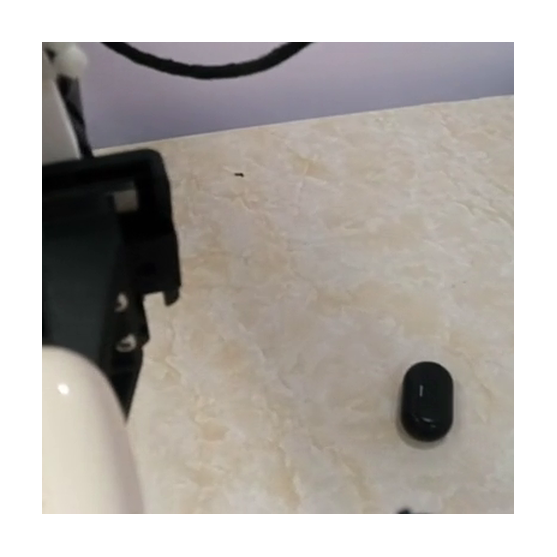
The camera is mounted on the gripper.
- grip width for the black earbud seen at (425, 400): 39 millimeters
